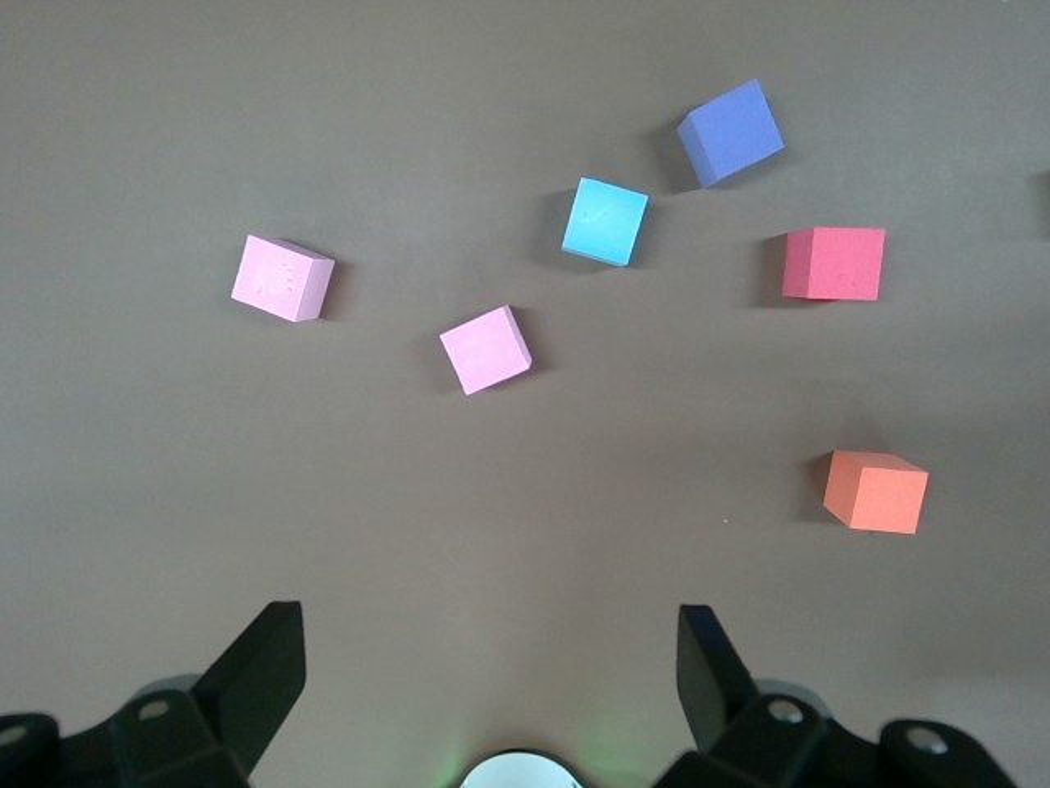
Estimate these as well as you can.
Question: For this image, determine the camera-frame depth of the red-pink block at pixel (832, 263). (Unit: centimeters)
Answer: 54.2 cm

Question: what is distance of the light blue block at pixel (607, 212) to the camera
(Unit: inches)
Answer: 21.4 in

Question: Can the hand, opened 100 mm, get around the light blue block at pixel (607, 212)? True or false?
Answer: true

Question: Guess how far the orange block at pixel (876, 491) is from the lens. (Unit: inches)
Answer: 22.6 in

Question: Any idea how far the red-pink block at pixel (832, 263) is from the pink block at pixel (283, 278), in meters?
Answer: 0.482 m

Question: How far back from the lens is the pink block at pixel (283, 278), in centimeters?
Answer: 56.9 cm

